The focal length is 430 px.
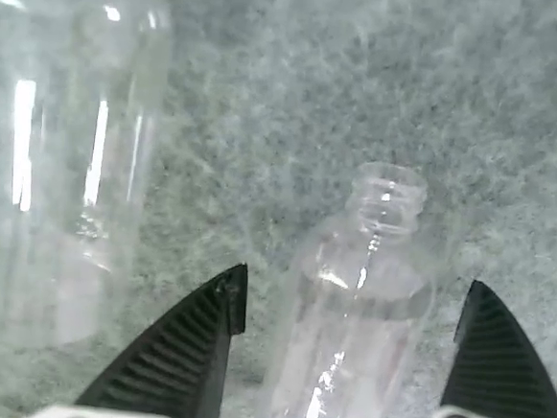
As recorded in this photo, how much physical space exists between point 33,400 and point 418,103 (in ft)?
0.61

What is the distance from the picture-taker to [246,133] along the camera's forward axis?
132mm

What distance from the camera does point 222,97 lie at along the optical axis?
12.8 centimetres

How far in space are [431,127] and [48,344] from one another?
158mm

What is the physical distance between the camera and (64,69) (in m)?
0.13

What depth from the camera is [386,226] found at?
0.465 feet

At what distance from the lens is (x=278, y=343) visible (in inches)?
6.43

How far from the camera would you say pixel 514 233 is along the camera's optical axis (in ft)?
0.46

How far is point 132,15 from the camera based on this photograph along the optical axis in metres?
0.12

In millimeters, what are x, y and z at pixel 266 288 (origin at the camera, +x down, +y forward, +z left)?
(28, 154, 4)

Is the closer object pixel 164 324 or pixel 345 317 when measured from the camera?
pixel 164 324

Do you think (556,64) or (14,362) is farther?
(14,362)

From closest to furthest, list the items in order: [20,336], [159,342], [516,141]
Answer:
[159,342] < [516,141] < [20,336]

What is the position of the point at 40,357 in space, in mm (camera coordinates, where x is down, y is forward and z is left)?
(57, 171, 92)

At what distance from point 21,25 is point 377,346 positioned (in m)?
0.15

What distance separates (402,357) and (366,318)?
23 mm

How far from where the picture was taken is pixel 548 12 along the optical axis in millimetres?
114

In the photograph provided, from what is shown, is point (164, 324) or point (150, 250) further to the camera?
point (150, 250)

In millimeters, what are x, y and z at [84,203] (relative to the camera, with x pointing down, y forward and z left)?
(-2, 144, 63)

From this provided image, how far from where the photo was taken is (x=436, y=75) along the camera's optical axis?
0.12 meters

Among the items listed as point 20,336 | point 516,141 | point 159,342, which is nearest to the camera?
point 159,342

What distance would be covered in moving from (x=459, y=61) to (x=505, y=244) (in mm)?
63

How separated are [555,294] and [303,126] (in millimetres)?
108
